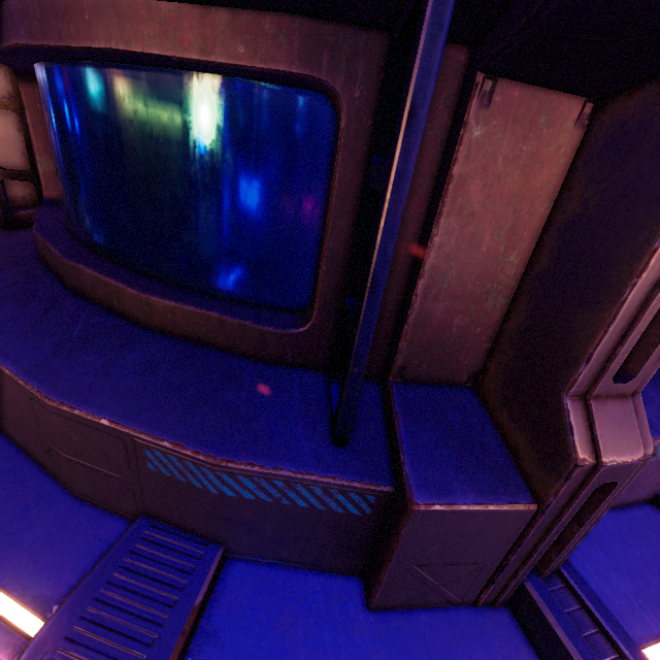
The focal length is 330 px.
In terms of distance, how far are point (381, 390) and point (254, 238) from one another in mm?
1009

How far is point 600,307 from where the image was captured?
3.53 ft

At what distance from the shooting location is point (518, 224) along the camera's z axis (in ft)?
4.22

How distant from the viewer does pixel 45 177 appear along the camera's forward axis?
9.91ft

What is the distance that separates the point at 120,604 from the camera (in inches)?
52.0

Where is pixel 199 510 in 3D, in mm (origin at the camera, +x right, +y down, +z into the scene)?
(-591, 820, 1495)

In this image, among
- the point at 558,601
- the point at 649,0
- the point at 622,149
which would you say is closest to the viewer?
the point at 649,0

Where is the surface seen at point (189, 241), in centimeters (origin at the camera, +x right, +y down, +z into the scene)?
(-75, -47, 177)

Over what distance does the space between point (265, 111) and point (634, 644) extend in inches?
107

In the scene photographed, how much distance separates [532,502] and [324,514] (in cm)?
83

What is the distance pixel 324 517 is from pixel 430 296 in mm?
1057

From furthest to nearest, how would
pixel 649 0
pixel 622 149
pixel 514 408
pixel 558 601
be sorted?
pixel 558 601
pixel 514 408
pixel 622 149
pixel 649 0

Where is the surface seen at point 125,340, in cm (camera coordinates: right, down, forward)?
(-109, 6, 176)

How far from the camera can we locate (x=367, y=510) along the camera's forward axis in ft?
4.59

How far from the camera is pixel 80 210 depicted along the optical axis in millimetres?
2162

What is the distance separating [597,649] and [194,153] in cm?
280

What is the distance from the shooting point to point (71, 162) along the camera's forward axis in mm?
2035

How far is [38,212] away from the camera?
2.78 m

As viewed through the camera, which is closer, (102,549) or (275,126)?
(275,126)

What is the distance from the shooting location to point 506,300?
4.74 feet

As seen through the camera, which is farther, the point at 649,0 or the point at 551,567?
the point at 551,567

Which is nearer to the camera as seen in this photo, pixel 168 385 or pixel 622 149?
pixel 622 149

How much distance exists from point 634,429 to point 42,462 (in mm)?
2818
